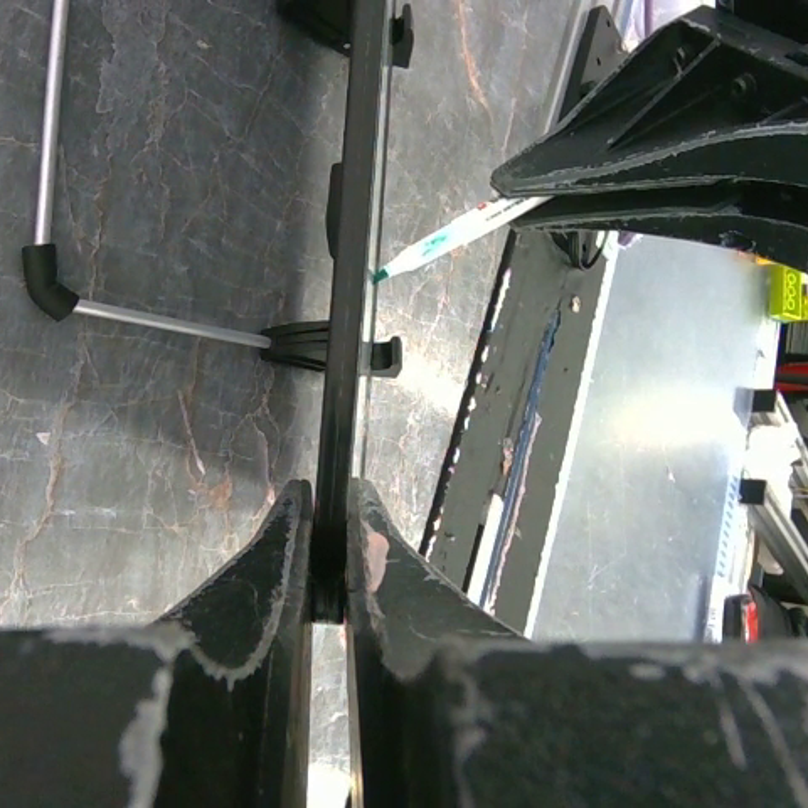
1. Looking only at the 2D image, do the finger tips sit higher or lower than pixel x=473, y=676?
higher
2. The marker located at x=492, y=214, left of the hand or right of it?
right
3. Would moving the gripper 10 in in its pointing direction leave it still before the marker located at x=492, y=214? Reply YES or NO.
NO
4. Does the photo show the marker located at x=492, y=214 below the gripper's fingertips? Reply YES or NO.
NO
